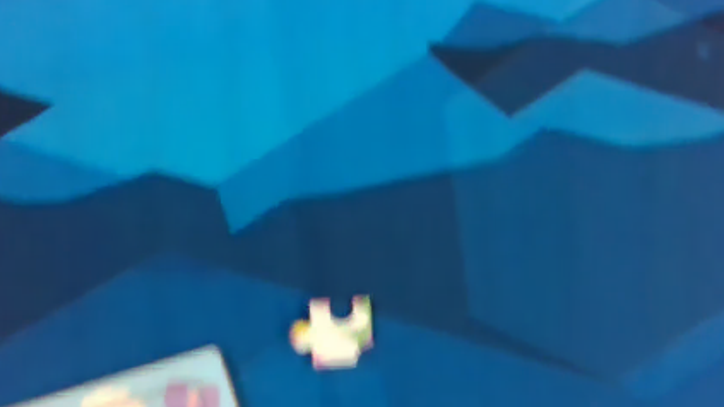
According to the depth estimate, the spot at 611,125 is 0.39 meters from the camera.
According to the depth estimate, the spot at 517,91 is 0.38 meters from the camera.
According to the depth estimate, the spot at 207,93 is 0.38 meters from the camera.
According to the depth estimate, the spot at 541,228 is 0.39 meters from the camera.
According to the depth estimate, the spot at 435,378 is 0.38 meters from the camera.
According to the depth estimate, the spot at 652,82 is 0.39 meters from the camera.
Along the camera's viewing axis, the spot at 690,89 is 0.39 meters out.
